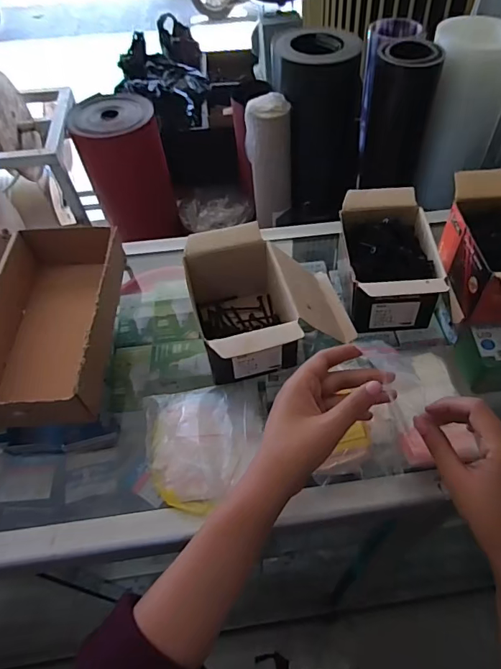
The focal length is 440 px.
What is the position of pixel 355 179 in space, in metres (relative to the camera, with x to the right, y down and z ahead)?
(0.358, -0.516, 1.477)

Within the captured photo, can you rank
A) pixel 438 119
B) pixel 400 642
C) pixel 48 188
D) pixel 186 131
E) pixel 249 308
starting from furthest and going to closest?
pixel 48 188 > pixel 186 131 > pixel 438 119 > pixel 400 642 > pixel 249 308

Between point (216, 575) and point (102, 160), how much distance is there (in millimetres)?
1323

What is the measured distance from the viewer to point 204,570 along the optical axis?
0.299 meters

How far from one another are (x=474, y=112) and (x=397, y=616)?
1471 mm

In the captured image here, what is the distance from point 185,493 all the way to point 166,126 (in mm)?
1436

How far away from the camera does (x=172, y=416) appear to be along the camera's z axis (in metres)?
0.421

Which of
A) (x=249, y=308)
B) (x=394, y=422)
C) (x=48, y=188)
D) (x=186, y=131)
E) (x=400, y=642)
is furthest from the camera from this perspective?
(x=48, y=188)

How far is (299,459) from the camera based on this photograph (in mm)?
299

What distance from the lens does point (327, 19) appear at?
6.613ft

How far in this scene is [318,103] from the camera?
1.249 m

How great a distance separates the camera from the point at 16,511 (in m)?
0.536

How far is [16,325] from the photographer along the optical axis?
531 millimetres

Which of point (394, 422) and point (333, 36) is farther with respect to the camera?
point (333, 36)

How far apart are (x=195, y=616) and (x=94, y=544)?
12.6 centimetres

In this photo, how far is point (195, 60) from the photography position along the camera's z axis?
183.8cm

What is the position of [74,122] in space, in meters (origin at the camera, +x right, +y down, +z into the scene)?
(-0.484, -0.585, 1.308)

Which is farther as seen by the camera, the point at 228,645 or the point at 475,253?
the point at 228,645

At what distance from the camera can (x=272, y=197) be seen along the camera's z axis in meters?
1.345

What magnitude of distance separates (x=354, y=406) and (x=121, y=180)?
130.6cm

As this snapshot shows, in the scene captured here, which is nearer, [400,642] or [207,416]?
[207,416]

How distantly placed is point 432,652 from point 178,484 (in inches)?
43.80

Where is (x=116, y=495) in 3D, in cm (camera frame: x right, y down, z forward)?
(-16.0, 19.6, 53.6)
